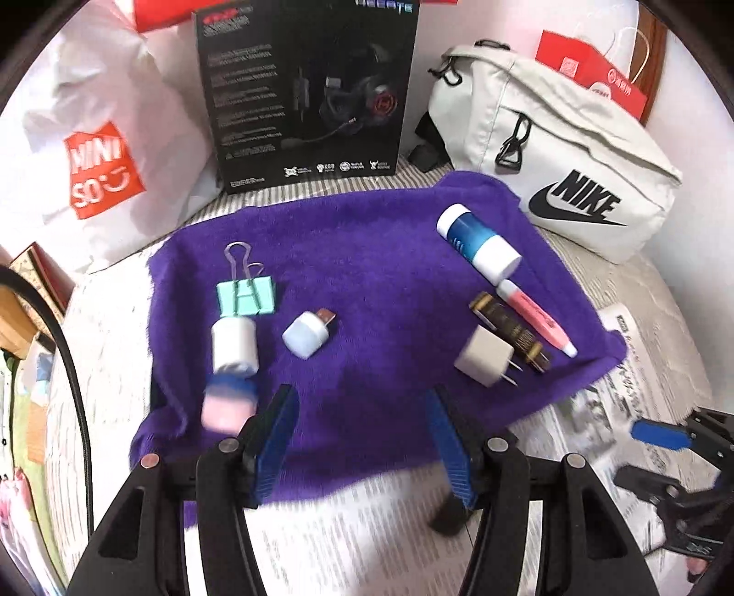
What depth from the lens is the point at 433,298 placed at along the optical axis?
0.706 ft

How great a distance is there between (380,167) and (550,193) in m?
0.205

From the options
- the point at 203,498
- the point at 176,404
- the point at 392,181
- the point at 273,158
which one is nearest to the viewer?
the point at 203,498

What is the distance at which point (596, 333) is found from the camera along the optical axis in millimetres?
173

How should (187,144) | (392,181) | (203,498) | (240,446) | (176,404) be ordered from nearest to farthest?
(203,498) → (240,446) → (176,404) → (187,144) → (392,181)

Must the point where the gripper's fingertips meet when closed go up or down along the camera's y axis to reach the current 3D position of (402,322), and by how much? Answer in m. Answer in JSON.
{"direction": "up", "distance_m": 0.032}

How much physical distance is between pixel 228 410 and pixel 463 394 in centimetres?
14.9

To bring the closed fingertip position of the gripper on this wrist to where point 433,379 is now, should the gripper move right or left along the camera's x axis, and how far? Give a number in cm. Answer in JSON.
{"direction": "right", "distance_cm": 4.7}

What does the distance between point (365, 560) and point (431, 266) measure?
0.225m

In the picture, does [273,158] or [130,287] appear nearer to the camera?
[130,287]

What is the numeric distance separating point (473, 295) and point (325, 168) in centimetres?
22.0

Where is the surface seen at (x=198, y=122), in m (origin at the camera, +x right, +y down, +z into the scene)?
(-0.170, -0.203, 0.201)

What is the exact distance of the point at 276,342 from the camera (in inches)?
7.44

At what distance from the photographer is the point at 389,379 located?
0.588 ft

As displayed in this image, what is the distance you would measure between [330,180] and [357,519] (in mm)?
335

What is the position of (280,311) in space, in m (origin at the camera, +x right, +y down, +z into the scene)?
(-0.061, -0.006, 0.202)

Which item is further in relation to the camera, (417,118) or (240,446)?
(417,118)

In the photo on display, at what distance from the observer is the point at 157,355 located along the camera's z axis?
0.145 metres

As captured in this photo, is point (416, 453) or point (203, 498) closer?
point (203, 498)

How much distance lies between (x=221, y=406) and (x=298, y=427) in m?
0.049

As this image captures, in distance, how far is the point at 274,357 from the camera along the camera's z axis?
0.183 m

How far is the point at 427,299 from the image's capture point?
0.215m

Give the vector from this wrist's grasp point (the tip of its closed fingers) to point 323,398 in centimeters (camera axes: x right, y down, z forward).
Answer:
(-2.4, 1.5, 4.0)

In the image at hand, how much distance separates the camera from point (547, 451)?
0.513 feet

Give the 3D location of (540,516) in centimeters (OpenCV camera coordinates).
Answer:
(12.3, 13.7, 12.9)

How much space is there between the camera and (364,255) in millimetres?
236

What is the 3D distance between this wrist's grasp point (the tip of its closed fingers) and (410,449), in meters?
0.058
